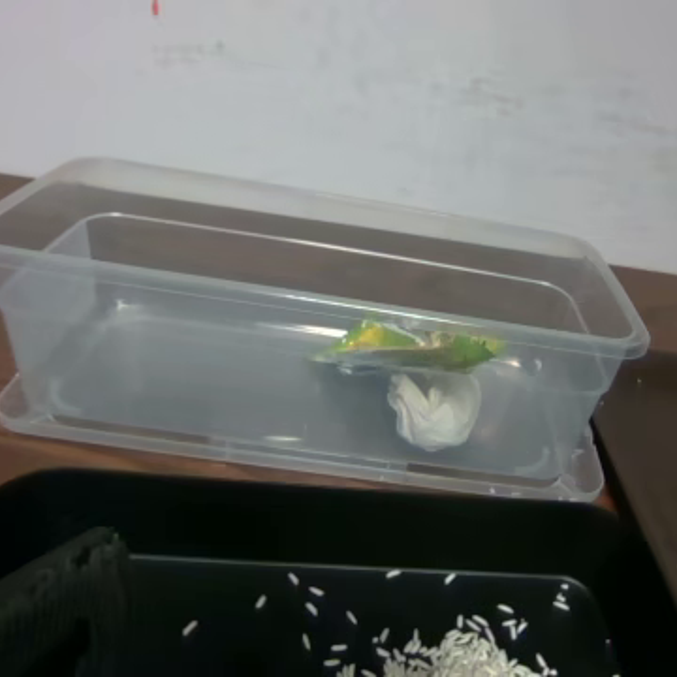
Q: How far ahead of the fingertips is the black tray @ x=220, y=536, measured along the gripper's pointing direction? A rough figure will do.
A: About 0.13 m.
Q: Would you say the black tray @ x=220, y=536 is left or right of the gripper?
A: Left, as far as I can tell.
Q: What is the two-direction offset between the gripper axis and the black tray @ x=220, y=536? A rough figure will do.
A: The gripper should go 0.08 m to the left and 0.12 m down.
